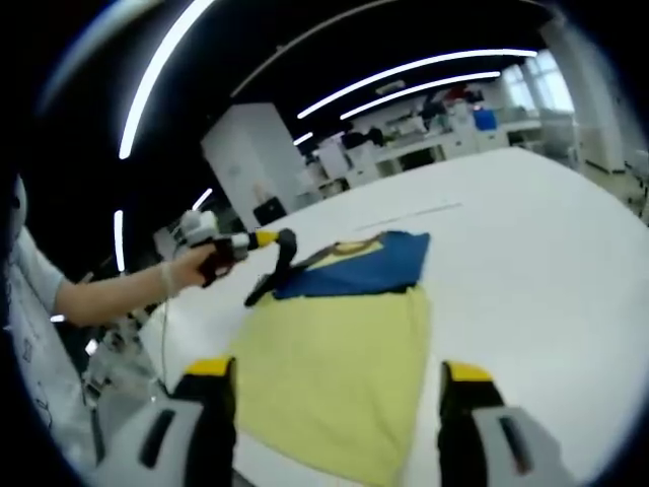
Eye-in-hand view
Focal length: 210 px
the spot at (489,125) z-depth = 155.3 centimeters.
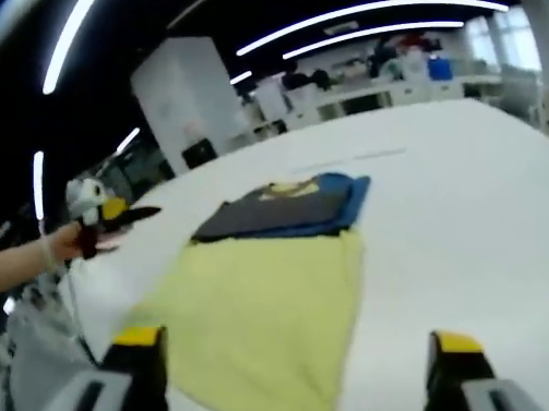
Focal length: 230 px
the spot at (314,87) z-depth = 241.8 centimeters.
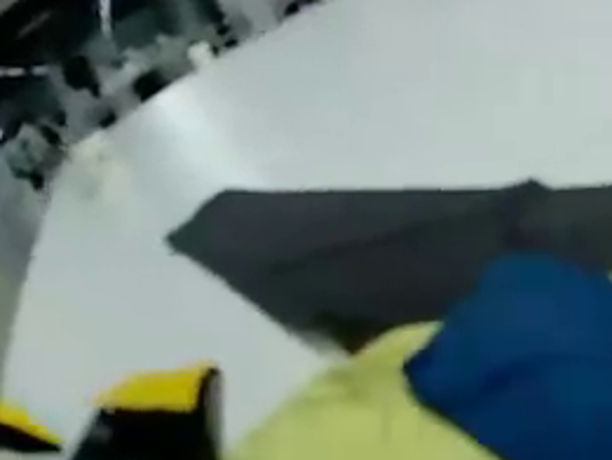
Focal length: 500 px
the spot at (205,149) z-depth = 68.3 centimeters.
